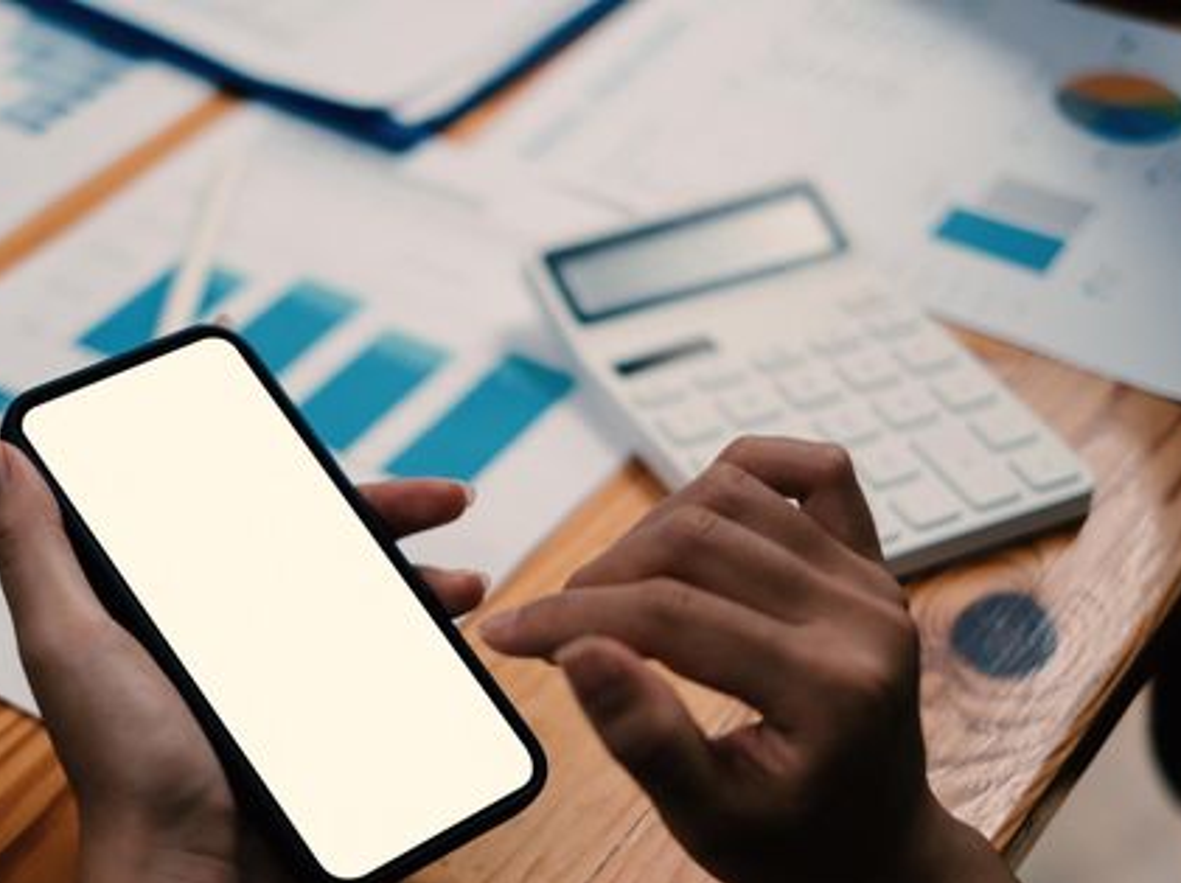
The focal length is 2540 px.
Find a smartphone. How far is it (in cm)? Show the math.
Location: (276, 609)
Edges: (91, 368), (455, 845)
Span in the image = sqrt((455 - 91)^2 + (845 - 368)^2) = 600 px
Actual span: about 15.0 cm
Depth = focal length * actual span / span in the image = 2540 * 15.0 / 600 = 63.5 cm
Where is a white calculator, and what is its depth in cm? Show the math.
Location: (806, 368)
Edges: (548, 250), (1087, 508)
Span in the image = sqrt((1087 - 548)^2 + (508 - 250)^2) = 598 px
Actual span: about 17.3 cm
Depth = focal length * actual span / span in the image = 2540 * 17.3 / 598 = 73.5 cm
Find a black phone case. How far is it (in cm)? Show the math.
Location: (186, 685)
Edges: (74, 377), (433, 859)
Span in the image = sqrt((433 - 74)^2 + (859 - 377)^2) = 601 px
Actual span: about 14.5 cm
Depth = focal length * actual span / span in the image = 2540 * 14.5 / 601 = 61.3 cm
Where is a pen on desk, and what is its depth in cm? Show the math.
Location: (200, 245)
Edges: (166, 332), (239, 149)
Span in the image = sqrt((239 - 166)^2 + (332 - 149)^2) = 197 px
Actual span: about 6.1 cm
Depth = focal length * actual span / span in the image = 2540 * 6.1 / 197 = 78.6 cm
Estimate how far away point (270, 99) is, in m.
0.86
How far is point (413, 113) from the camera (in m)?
0.85
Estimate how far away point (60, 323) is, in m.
0.77
